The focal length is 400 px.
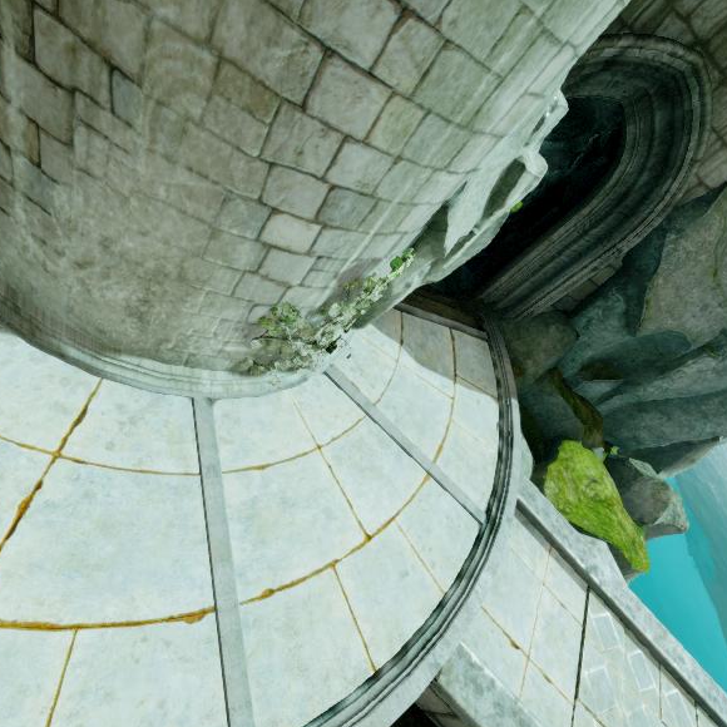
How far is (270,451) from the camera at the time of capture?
528 cm

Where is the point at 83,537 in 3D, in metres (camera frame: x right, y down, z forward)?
(-2.68, 1.67, 3.77)

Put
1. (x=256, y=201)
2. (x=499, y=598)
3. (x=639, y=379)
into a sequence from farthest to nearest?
(x=639, y=379) > (x=499, y=598) > (x=256, y=201)

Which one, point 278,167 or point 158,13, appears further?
point 278,167

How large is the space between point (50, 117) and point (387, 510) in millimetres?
5501

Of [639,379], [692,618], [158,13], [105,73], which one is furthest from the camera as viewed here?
[692,618]

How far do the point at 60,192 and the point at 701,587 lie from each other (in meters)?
31.9

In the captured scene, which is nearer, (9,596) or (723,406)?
(9,596)

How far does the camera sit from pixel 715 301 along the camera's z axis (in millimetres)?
8249

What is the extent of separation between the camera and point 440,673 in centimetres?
506

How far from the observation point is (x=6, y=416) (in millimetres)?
3941

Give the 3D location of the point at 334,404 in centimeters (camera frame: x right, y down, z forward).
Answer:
(-46, 65, 629)

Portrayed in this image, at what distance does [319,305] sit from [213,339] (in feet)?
4.20

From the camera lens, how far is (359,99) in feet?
8.96

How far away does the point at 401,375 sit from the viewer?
24.7 ft

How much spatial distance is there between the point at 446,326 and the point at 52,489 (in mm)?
7611

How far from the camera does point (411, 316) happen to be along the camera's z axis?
871 cm

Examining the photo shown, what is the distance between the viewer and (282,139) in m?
2.86

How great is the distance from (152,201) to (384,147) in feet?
6.09

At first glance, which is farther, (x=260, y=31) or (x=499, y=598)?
(x=499, y=598)

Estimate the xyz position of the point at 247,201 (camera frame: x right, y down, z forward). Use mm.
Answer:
(-915, -1275, 3216)

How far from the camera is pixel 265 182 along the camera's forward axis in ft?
10.2

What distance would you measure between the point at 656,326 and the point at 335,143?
857 cm
